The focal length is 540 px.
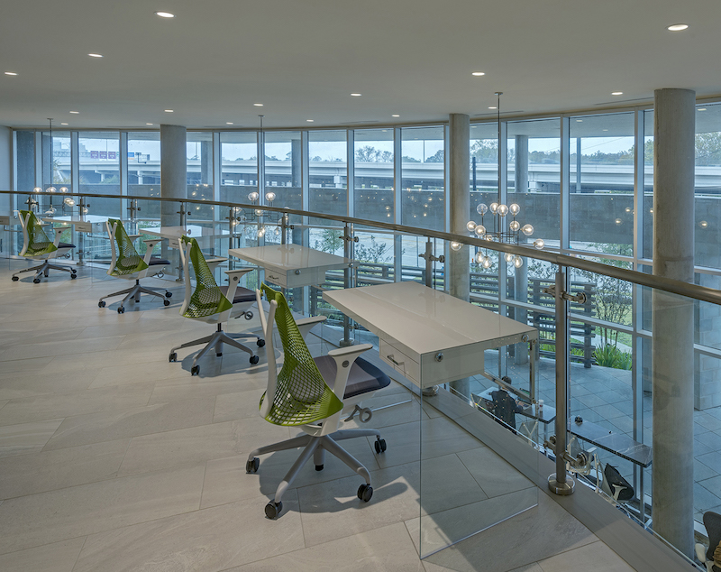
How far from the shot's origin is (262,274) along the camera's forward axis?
5254 millimetres

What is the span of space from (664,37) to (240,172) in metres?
10.7

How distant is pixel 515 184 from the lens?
1080 centimetres

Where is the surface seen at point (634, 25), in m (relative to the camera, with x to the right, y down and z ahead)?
(2.27, -2.16, 4.51)

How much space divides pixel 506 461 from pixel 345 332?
1.79m

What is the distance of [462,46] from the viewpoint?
205 inches

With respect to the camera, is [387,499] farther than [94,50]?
No

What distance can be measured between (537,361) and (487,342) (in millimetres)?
351

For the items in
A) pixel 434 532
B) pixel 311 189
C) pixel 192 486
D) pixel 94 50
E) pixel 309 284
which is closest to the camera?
pixel 434 532

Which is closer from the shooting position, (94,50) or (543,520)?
(543,520)

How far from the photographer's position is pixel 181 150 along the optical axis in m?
12.4

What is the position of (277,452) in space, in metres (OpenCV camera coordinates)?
(-0.43, 0.85, 2.79)

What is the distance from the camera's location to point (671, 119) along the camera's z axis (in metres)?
7.20

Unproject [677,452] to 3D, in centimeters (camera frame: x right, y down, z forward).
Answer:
(108, 56, 185)

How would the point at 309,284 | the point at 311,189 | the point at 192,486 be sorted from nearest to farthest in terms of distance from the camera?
the point at 192,486 < the point at 309,284 < the point at 311,189

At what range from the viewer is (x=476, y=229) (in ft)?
29.0

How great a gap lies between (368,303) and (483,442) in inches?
34.3

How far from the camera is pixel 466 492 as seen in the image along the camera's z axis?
2225 millimetres

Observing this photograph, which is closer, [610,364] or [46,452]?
[610,364]

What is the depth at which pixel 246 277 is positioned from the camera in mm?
5449

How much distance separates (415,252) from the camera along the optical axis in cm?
333

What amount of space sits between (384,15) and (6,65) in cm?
476

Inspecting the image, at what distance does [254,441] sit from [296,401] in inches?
30.0
